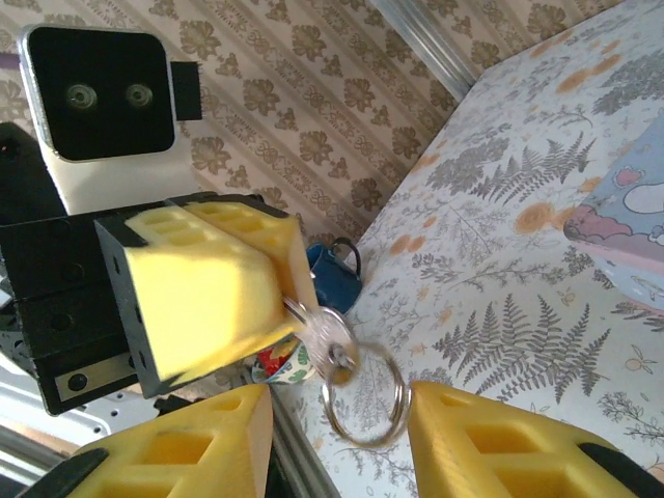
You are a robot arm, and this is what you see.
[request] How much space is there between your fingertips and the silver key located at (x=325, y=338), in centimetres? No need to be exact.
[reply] 2 centimetres
